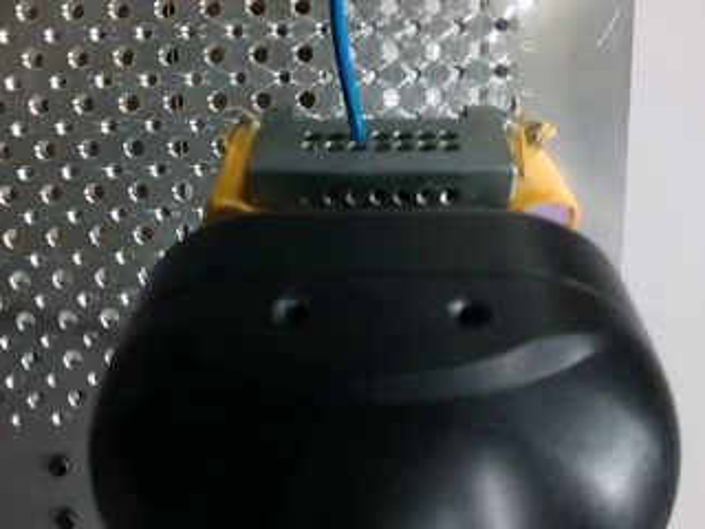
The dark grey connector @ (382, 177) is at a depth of 119 millimeters.
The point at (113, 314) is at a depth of 322 millimeters.
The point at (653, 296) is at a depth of 348 millimeters.
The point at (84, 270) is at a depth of 318 millimeters.
